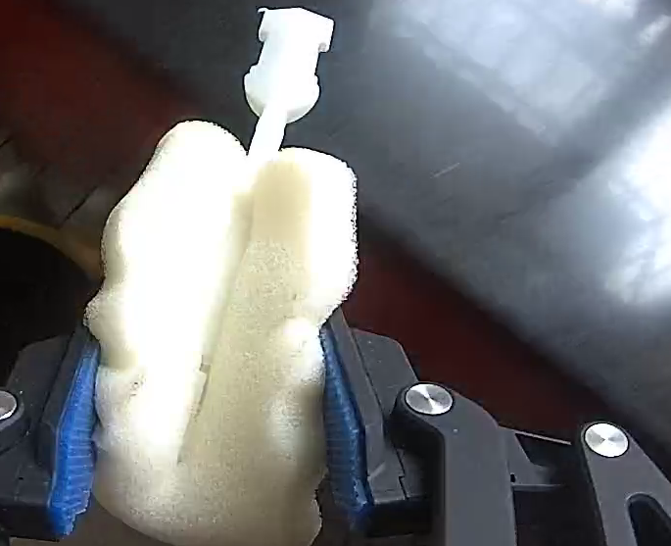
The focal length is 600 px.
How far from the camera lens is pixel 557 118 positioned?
0.21m

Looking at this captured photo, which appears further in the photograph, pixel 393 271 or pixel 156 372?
pixel 393 271

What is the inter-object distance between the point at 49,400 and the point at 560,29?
235 millimetres

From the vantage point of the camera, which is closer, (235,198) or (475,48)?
(235,198)

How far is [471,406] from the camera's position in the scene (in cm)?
8.4

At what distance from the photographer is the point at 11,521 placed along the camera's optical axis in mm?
63

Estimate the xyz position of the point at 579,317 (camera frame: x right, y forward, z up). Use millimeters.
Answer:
(85, 197, -18)

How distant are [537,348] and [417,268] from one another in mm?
50

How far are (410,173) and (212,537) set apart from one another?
139mm

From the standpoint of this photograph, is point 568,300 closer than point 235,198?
No

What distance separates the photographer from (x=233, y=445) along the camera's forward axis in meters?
0.09

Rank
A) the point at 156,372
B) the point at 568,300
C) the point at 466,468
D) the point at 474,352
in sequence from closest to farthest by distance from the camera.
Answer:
the point at 466,468
the point at 156,372
the point at 568,300
the point at 474,352

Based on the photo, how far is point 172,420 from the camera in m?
0.09

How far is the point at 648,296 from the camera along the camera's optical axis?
20.4 cm

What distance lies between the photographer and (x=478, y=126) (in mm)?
207

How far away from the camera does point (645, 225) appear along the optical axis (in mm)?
211

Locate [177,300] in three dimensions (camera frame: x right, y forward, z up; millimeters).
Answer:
(-26, 99, -5)

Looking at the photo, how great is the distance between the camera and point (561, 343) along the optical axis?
194mm

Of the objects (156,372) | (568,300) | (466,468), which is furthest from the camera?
(568,300)

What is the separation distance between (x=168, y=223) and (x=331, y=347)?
1.38 inches

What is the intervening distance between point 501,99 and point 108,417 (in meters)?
0.18

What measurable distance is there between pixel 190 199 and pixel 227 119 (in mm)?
95

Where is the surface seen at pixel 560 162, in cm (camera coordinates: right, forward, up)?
(8.5, 21.0, 3.7)
